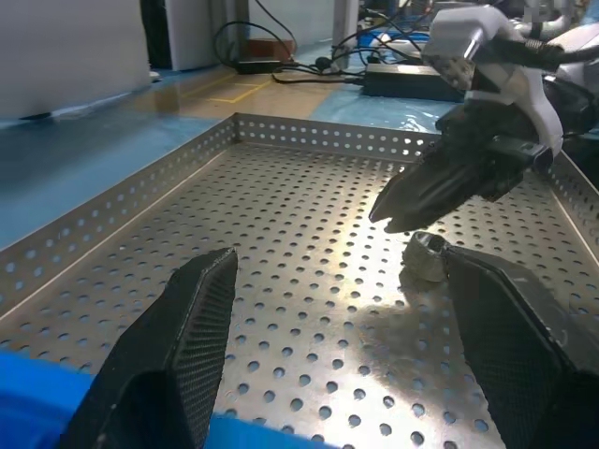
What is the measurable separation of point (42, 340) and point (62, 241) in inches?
3.06

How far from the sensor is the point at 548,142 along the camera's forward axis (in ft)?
0.739

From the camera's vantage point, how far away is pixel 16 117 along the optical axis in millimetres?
545

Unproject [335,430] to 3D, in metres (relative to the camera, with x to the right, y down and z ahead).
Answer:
(0.017, 0.098, 0.174)

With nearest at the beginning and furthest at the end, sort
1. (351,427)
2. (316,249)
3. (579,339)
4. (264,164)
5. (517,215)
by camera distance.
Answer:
1. (579,339)
2. (351,427)
3. (316,249)
4. (517,215)
5. (264,164)

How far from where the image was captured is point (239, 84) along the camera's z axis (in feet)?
2.661

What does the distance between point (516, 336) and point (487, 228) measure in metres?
0.285

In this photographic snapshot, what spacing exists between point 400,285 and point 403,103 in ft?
1.757

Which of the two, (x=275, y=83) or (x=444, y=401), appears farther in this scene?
(x=275, y=83)

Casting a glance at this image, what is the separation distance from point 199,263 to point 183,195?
299 millimetres

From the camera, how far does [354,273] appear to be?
0.272 metres

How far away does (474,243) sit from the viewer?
11.98 inches

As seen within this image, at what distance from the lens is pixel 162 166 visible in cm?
36.1

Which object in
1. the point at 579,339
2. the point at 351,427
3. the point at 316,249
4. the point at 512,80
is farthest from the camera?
the point at 316,249

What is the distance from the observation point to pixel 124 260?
0.926ft

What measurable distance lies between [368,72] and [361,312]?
62.2 cm

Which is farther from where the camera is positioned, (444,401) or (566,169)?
(566,169)

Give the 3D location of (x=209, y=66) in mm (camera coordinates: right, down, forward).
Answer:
(-240, -424, 970)

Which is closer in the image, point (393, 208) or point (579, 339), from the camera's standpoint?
point (579, 339)

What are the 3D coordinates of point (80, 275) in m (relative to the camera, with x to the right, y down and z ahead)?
(-0.160, 0.036, 0.265)

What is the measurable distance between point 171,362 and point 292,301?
18.8 centimetres

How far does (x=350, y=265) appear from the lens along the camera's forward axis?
281mm

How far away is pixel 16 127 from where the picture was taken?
545 mm
